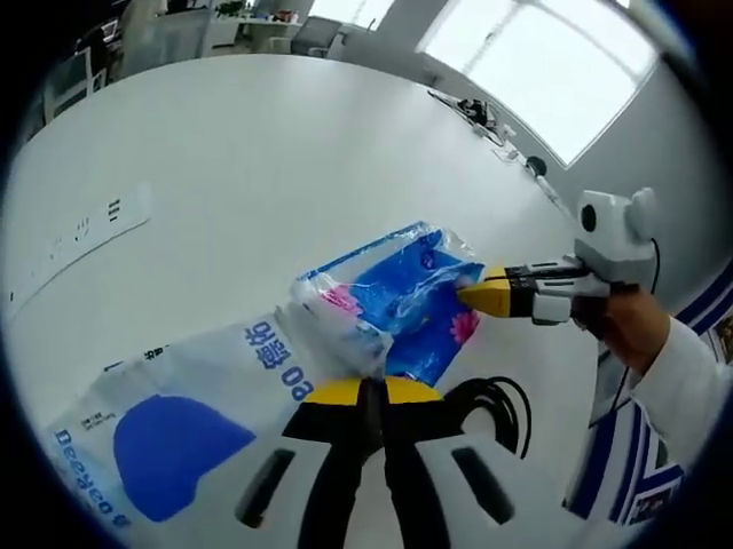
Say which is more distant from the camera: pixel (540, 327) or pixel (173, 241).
pixel (540, 327)
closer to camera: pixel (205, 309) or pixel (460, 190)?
pixel (205, 309)
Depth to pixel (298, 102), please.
30.9 centimeters
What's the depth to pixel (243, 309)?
13.9 centimeters
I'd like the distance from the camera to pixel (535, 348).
24.9 centimeters
